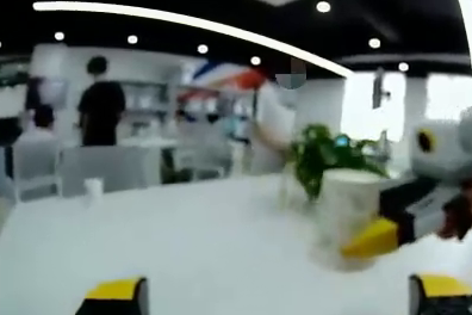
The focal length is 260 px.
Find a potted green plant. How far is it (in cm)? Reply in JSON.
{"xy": [320, 152], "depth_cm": 78.1}
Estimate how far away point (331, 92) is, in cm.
644.2
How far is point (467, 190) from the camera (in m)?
0.205
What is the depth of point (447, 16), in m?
2.427
